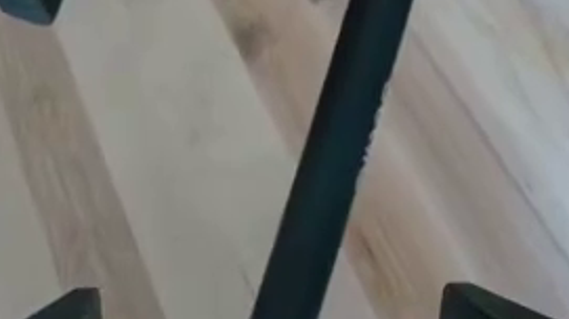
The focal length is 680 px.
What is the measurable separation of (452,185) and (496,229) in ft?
0.085

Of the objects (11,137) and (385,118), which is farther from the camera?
(11,137)

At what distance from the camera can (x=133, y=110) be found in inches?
14.10

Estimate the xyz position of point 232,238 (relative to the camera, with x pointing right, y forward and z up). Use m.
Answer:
(-0.025, 0.319, -0.037)

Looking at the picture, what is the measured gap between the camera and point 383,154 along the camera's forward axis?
1.031 ft

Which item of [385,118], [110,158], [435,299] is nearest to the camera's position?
[435,299]

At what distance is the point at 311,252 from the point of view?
96 millimetres

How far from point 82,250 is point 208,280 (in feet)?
0.234

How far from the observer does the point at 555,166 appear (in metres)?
0.293

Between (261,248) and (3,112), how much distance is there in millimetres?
180

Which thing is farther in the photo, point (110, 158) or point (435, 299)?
point (110, 158)

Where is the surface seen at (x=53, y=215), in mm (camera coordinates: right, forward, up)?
(-122, 350, -29)

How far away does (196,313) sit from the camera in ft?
1.020

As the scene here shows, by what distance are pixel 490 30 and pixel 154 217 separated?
179 mm

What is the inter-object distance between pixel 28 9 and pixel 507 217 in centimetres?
20.6

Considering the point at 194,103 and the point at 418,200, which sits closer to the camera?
the point at 418,200

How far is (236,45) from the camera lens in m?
0.354

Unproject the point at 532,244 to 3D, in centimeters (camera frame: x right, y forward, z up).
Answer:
(9.8, 28.5, -3.5)

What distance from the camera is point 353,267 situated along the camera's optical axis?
0.983 feet

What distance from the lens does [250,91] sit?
0.343m

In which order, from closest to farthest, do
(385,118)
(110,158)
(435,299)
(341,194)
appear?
(341,194), (435,299), (385,118), (110,158)

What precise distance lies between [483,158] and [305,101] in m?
0.085

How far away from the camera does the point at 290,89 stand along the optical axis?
0.338m
